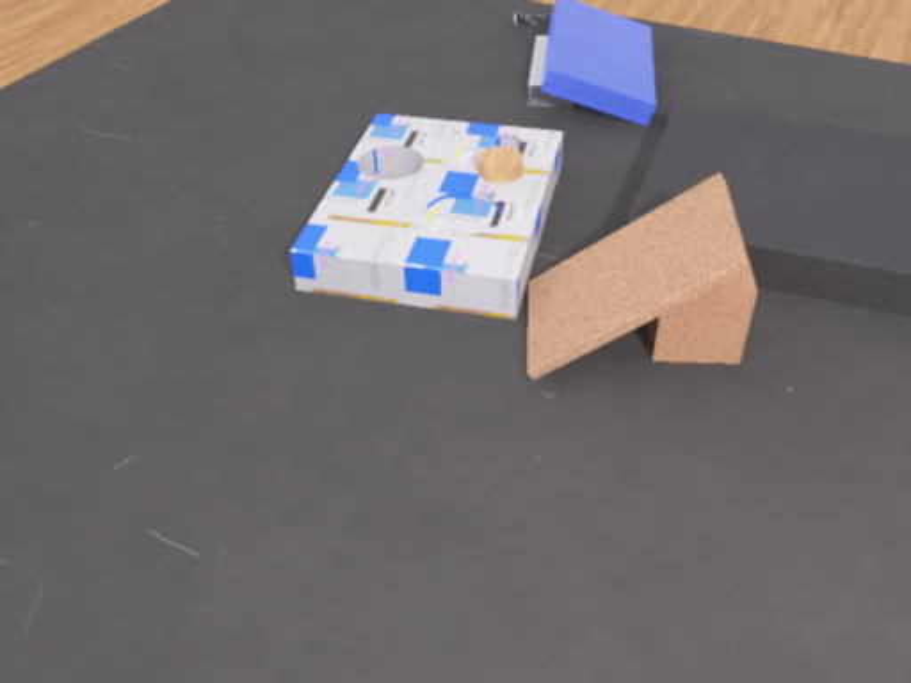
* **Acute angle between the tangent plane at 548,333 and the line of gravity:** 52 degrees
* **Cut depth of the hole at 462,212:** 3 mm
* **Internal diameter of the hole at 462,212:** 45 mm
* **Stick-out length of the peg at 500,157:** 10 mm
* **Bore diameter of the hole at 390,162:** 43 mm
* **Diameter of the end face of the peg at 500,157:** 28 mm
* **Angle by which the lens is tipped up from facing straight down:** 49 degrees
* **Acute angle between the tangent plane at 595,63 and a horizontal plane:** 17 degrees
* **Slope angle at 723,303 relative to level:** 90 degrees
